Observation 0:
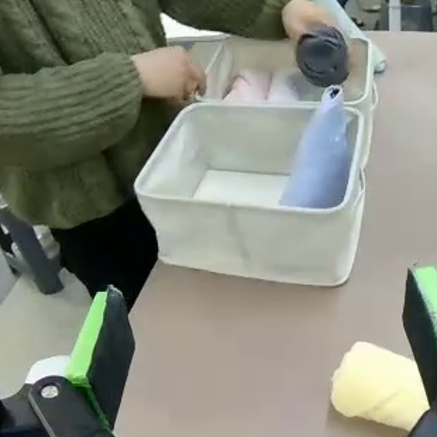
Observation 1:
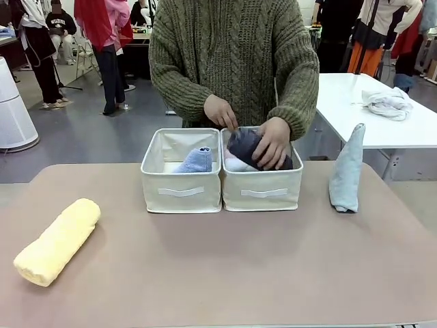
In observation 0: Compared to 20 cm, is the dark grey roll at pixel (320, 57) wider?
No
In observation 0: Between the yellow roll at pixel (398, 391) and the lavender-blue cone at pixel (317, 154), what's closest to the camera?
The yellow roll
